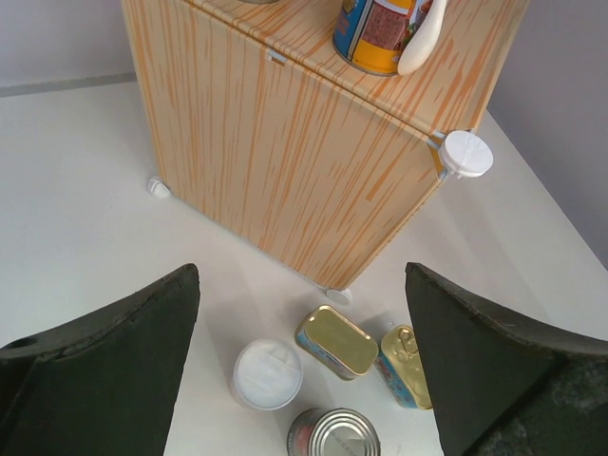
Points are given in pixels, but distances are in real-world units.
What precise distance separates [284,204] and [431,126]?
0.643ft

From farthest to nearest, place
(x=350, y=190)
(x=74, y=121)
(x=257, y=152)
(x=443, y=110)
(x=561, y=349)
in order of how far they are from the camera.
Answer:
(x=74, y=121)
(x=257, y=152)
(x=350, y=190)
(x=443, y=110)
(x=561, y=349)

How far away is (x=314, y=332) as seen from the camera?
1.481 ft

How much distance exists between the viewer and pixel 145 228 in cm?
51.2

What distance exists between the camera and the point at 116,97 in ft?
1.971

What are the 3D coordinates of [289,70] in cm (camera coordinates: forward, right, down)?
(27.4, -1.3, -11.7)

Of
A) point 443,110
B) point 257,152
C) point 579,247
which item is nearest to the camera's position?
point 443,110

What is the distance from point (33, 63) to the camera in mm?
558

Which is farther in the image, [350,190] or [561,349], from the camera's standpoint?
[350,190]

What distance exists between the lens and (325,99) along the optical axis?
0.278 m

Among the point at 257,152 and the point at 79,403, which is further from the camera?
the point at 257,152

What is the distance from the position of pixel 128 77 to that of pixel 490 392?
2.338ft

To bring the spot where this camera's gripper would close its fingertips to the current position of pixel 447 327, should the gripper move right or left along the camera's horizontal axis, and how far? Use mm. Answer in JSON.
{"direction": "right", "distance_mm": 42}

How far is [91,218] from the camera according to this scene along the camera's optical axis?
1.641 feet

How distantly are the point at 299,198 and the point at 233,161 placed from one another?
0.083 metres

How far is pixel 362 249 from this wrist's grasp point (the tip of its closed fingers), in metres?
0.259

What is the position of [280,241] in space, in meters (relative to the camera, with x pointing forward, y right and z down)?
(0.480, -0.034, 0.017)

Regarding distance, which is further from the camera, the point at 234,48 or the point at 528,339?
the point at 234,48

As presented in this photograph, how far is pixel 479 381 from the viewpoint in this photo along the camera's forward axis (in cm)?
8.6

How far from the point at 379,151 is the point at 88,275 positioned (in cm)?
39.7

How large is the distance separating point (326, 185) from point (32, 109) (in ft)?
1.641

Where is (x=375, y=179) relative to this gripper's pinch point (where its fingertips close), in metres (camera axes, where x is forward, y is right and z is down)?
(0.165, 0.061, -0.061)

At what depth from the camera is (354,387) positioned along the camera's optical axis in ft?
1.577

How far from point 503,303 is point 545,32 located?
0.533m

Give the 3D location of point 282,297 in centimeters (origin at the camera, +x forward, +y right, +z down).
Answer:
(51.3, -3.4, 9.6)

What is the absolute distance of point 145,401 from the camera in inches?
3.92

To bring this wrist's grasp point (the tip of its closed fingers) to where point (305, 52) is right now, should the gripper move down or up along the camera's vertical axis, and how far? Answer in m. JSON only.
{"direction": "up", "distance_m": 0.148}
